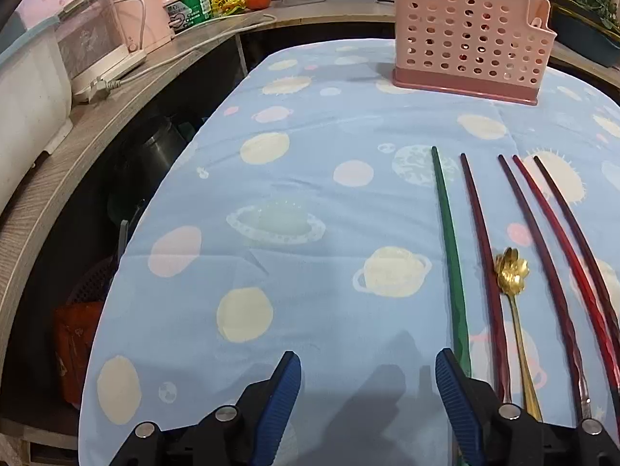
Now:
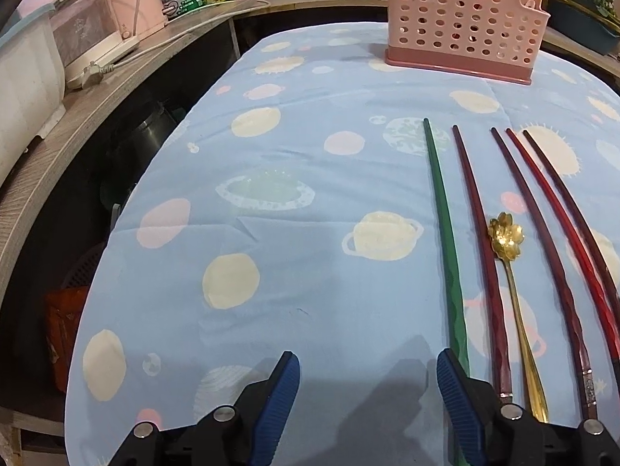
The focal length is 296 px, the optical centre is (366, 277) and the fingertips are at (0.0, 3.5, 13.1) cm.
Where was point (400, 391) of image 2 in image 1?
[404, 418]
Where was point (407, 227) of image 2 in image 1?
[416, 263]
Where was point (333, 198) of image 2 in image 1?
[343, 232]
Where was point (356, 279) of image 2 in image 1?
[367, 316]
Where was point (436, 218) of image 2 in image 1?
[444, 253]
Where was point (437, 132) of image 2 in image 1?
[445, 161]
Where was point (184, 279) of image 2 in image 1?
[197, 310]
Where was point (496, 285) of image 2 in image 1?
[500, 320]
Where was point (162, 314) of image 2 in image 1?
[176, 344]
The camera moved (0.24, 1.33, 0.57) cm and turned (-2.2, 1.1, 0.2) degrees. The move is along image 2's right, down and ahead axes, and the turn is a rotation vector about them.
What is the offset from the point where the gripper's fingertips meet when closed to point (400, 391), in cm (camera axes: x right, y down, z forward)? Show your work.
Match in image 1: (404, 418)
Lens distortion: too large to triangulate
Depth by eye ≈ 12.5 cm
Right of the camera ≈ 1.5 cm
Down from the camera ≈ 5.1 cm
From the fingertips = (right, down, depth) - fingertips = (1.5, 5.1, 12.5) - (0.0, 3.5, 13.1) = (1.5, 1.6, -0.6) cm
Between the fingers? maybe
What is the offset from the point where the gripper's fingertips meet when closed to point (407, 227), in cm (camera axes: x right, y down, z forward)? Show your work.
Match in image 1: (416, 263)
Lens distortion: small
Corrected for the turn = (416, 263) rotated by (2.2, -1.1, -0.2) degrees = (410, 251)
Disparity in y = 251 - 227 = 24 px
Pixels from centre = 251 - 277 = -26 px
Depth = (focal length × move down - pixels from centre × move ahead) / disparity = (296 × 1.33 - (-26) × 0.57) / 24 = (393.68 - (-14.82)) / 24 = 408.5 / 24 = 17.0 cm
Right of the camera = (x - centre x) × depth / focal length = (407 - 366) × 17.0 / 296 = 2.4 cm
Down from the camera = (y - centre y) × depth / focal length = (227 - 277) × 17.0 / 296 = -2.9 cm
From the fingertips = (right, down, depth) - fingertips = (2.4, -2.9, 17.0) - (0.0, 3.5, 13.1) = (2.4, -6.4, 3.9) cm
Between the fingers? no
